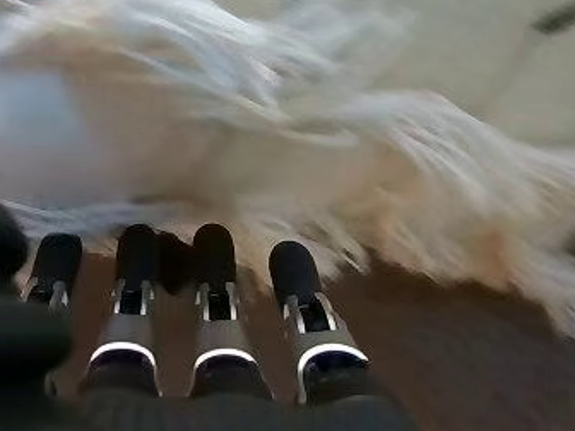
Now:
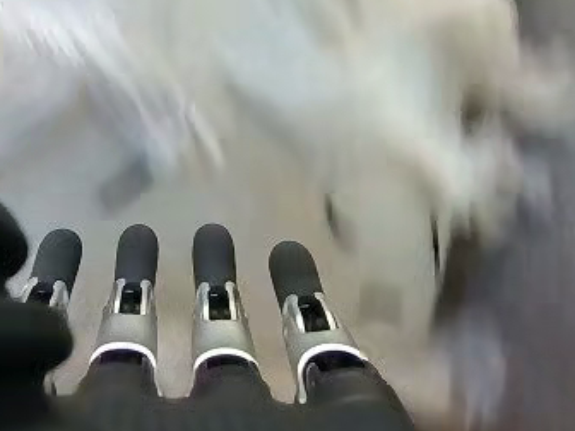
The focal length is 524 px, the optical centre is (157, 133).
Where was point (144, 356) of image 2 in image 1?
on the gripper
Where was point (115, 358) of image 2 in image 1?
on the gripper
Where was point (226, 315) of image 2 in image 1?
on the gripper
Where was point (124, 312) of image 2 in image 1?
on the gripper
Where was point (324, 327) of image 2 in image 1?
on the gripper
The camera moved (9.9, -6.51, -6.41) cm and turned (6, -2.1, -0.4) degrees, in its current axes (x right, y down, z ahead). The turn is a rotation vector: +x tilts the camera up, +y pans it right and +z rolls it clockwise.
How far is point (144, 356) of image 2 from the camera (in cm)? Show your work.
Same point in image 1: it moves with the camera, so can't triangulate
Depth ≈ 12.3 cm
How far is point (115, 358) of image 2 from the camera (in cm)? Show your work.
Same point in image 1: it moves with the camera, so can't triangulate
Depth ≈ 12.0 cm
